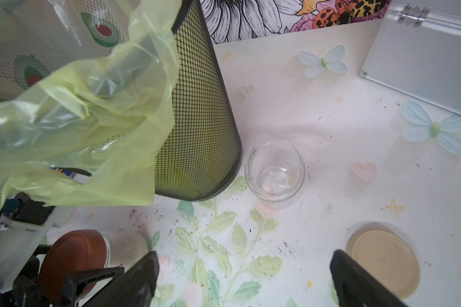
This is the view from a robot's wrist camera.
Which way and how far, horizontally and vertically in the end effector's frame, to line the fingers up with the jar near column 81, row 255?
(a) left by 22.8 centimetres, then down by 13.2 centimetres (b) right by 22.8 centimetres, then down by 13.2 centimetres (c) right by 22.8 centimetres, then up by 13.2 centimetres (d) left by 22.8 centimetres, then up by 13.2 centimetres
(a)
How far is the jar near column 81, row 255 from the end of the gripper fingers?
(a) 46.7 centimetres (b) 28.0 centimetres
(b)
